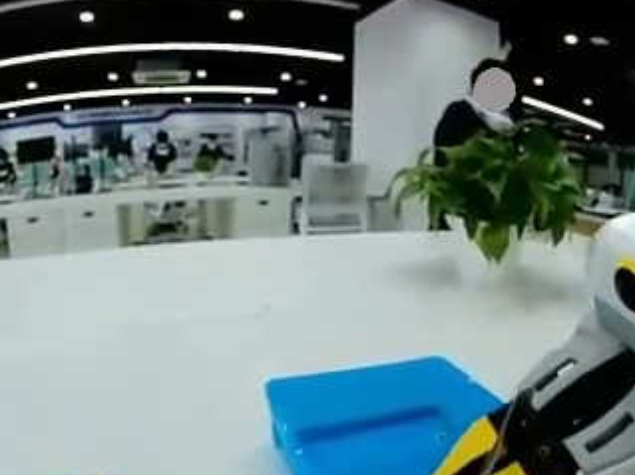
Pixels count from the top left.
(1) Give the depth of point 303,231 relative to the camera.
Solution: Its depth is about 3064 mm.
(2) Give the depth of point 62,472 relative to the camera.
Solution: Its depth is about 244 mm.
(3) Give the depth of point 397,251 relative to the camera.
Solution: Its depth is about 1083 mm.
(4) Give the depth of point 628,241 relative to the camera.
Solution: Its depth is about 137 mm.
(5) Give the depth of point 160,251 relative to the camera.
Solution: Its depth is about 1023 mm.
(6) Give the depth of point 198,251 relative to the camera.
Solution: Its depth is about 1017 mm.
